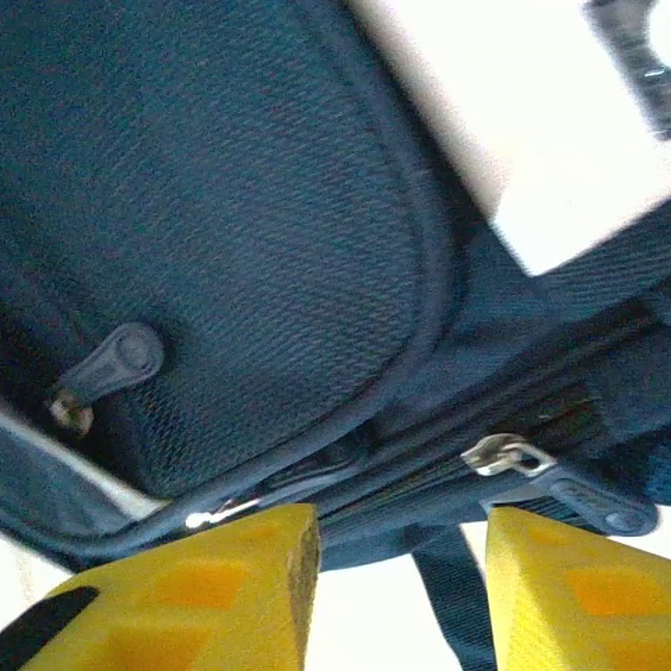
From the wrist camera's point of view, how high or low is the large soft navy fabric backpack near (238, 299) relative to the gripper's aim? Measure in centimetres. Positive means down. -2.7
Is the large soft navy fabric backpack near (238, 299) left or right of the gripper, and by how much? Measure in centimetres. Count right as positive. -3.5
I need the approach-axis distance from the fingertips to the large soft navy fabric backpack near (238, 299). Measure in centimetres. 3.9
